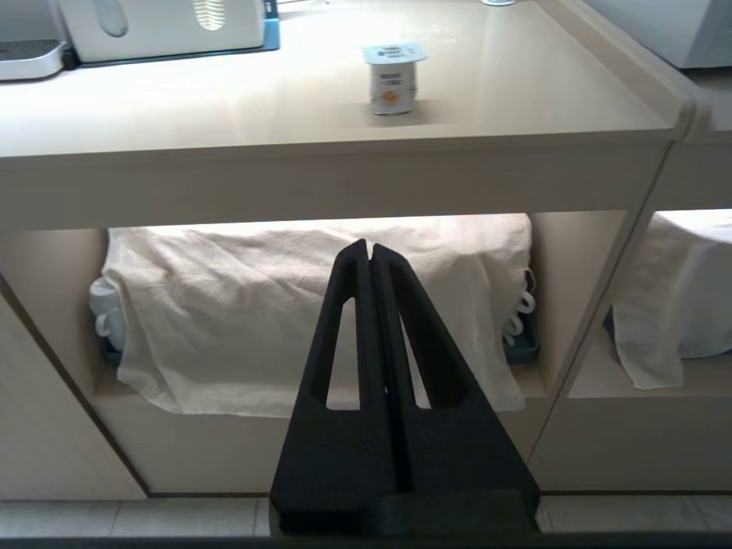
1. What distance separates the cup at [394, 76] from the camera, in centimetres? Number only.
53.1
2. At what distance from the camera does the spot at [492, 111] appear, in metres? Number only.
0.563
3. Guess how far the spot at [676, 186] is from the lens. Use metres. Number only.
0.582
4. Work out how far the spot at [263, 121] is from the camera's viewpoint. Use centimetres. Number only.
55.7
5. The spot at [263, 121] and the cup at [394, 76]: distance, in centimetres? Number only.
15.3
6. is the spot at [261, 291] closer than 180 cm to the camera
yes
